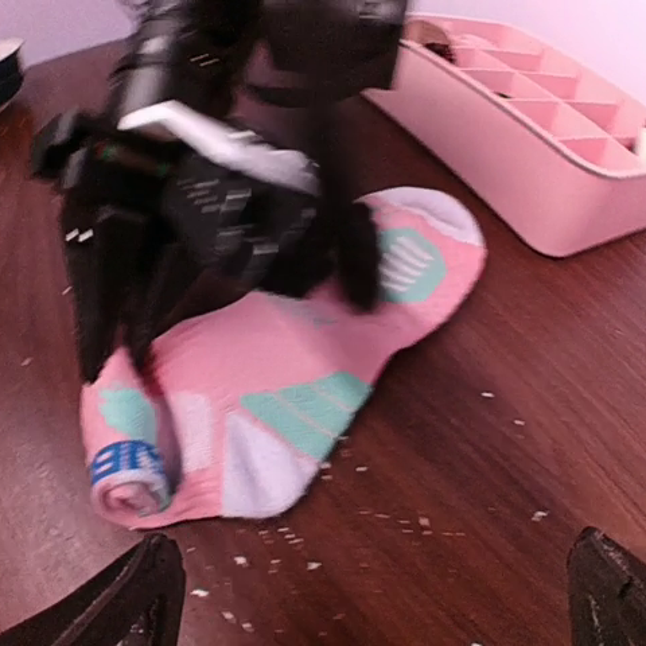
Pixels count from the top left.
What's the forward offset of the pink divided tray at pixel 543,154 from the fingertips along the tool axis (inches)? Just the number.
8.5

What's the straight-line gap from fingertip to the sock at pixel 265,377 (inches)? Just the number.
4.6

Left or right: where is the pink divided tray at pixel 543,154 relative to the jaws?
right

Report the pink divided tray at pixel 543,154's offset above or below the gripper's aim line in the gripper's own frame. Report lengths in inches.
3.1 up

